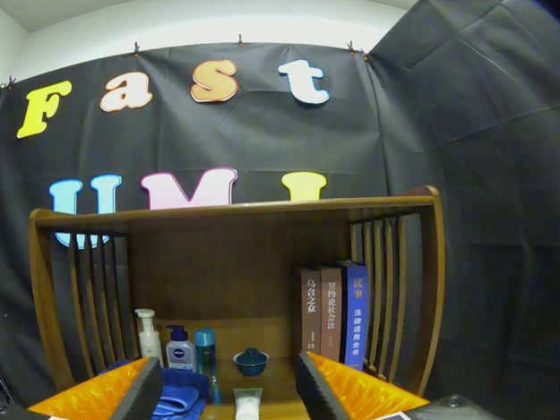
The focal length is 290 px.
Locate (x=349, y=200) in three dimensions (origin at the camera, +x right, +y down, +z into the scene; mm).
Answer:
(85, -15, 350)

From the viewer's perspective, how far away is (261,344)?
2.079 ft

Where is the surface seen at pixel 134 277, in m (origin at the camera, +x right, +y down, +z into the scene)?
(-0.348, 0.184, 0.629)

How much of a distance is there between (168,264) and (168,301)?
10.3cm

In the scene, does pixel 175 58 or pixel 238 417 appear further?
pixel 175 58

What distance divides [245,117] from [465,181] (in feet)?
2.85

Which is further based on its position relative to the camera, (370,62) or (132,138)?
(370,62)

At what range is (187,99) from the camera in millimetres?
1096

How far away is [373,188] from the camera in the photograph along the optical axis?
1.16 m

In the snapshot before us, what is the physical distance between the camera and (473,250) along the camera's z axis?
800mm

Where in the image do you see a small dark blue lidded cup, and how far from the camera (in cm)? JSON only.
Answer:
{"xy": [251, 362], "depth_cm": 50.9}

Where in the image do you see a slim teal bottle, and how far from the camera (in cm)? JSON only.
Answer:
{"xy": [205, 347], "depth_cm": 49.1}

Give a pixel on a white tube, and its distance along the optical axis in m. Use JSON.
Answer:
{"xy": [248, 407], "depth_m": 0.368}

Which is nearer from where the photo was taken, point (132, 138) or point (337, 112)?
point (132, 138)

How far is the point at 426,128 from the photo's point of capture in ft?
3.45

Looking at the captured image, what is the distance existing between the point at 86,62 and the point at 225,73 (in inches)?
28.64

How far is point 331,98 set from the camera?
1219 millimetres

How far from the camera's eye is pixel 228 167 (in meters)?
1.07

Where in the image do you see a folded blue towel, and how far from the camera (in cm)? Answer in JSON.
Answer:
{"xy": [176, 410], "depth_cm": 31.1}

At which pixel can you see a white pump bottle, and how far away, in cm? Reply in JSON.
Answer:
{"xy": [149, 336], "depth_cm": 49.0}

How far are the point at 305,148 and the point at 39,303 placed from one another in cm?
105.2

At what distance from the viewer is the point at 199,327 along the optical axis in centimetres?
62.6
